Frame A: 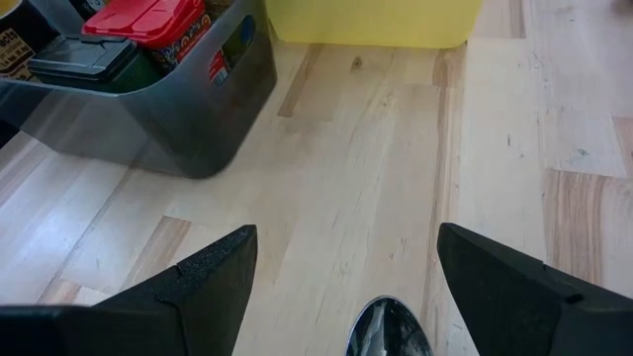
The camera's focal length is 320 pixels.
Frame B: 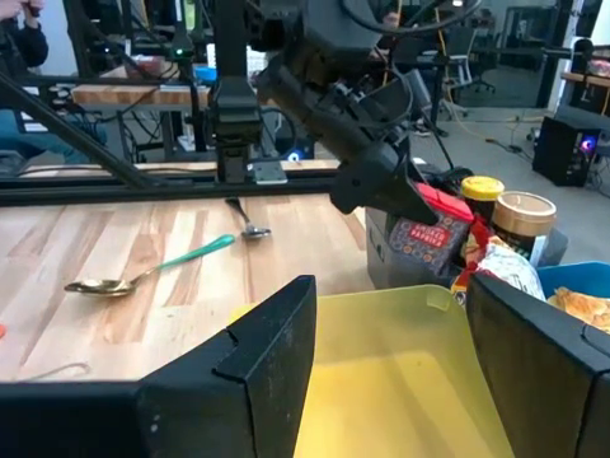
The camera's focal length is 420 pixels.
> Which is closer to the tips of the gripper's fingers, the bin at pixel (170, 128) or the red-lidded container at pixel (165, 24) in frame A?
The bin.
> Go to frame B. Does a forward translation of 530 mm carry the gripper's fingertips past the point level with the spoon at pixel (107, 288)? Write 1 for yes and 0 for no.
1
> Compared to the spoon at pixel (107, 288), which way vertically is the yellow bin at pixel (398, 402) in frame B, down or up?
Down.
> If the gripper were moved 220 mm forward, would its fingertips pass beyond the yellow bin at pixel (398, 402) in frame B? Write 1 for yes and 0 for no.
1
